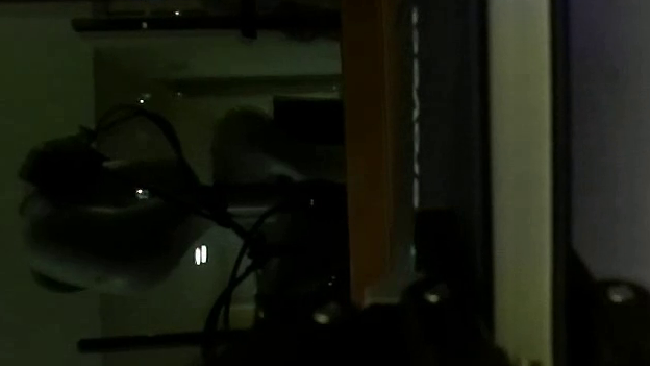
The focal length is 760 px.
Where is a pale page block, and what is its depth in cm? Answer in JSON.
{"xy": [521, 67], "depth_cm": 12.5}
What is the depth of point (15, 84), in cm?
392.0
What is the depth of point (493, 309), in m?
0.12
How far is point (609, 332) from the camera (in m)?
0.12
